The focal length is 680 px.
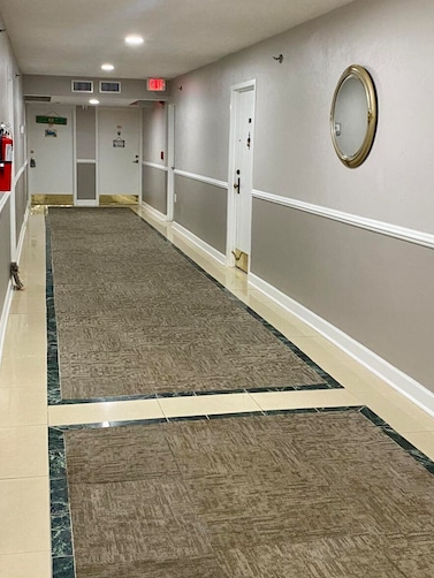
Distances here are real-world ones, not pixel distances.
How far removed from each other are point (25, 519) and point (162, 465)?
2.15 ft

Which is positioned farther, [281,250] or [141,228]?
[141,228]

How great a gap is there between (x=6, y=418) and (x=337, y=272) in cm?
248

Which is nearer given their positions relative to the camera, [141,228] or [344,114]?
[344,114]

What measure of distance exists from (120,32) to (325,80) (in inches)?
78.1

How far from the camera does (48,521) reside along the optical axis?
251 centimetres

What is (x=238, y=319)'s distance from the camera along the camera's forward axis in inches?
211

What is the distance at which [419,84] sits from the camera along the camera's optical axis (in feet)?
12.1

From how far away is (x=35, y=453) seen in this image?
3.02 meters

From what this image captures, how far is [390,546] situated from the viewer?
2459 mm

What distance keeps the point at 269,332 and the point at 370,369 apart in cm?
95

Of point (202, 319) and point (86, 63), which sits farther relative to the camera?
point (86, 63)

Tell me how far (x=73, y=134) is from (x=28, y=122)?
0.94 meters

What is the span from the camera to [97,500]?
8.76ft

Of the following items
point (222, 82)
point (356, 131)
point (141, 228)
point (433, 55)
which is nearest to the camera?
point (433, 55)

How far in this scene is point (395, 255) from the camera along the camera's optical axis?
13.1 ft

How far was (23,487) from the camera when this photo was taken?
2719mm

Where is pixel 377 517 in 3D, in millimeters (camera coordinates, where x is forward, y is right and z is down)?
(2635, 602, 858)

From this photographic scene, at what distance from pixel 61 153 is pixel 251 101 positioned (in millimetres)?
7791

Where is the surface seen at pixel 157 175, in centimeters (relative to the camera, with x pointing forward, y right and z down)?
(1191, -106, -201)

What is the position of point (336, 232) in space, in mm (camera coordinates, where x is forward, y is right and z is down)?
(4780, 838, -402)

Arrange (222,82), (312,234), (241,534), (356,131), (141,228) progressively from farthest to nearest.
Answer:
(141,228), (222,82), (312,234), (356,131), (241,534)

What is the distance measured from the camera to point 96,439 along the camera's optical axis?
3.18 meters
